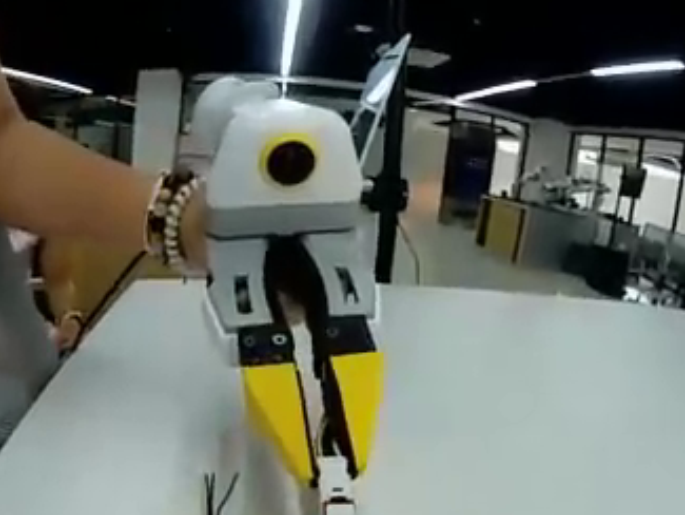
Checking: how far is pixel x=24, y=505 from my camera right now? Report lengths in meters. About 0.178 meters.
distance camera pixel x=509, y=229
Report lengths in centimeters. About 505.7 centimeters.
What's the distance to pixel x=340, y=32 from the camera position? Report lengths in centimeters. About 502.6 centimeters.
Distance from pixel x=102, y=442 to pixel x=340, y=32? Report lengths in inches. About 220.4 inches.
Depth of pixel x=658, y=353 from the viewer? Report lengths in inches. About 20.8 inches.
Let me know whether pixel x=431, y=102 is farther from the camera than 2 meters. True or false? True.
